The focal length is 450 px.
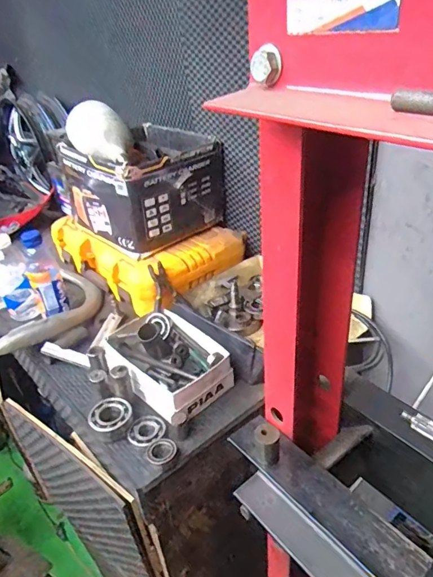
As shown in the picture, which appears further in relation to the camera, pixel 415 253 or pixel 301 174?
pixel 415 253

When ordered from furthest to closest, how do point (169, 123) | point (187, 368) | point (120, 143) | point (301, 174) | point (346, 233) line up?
point (169, 123) → point (120, 143) → point (187, 368) → point (346, 233) → point (301, 174)

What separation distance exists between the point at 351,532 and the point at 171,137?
95.1 cm

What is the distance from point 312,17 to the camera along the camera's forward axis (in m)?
0.29

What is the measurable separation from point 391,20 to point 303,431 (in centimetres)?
48.5

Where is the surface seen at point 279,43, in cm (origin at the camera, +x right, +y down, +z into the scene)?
(4.5, -17.6, 31.9)

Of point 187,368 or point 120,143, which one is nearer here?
point 187,368

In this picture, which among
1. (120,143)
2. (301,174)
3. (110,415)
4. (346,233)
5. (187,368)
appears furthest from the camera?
(120,143)

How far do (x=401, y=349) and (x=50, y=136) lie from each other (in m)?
1.13

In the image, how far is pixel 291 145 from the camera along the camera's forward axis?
13.82 inches

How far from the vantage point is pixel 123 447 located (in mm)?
715

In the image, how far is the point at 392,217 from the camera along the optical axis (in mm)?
785

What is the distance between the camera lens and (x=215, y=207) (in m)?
1.04

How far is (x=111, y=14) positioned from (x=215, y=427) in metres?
0.97

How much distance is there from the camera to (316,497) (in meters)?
0.47

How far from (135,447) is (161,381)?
0.12 m

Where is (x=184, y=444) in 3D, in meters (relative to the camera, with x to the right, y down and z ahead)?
(-0.050, 0.246, 0.703)

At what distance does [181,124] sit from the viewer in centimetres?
106.3

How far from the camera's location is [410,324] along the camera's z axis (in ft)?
2.83

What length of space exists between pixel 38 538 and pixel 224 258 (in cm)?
126.3

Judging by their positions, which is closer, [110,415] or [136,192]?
[110,415]

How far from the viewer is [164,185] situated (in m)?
0.91

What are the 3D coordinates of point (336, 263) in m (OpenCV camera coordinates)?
(0.128, -0.027, 0.477)
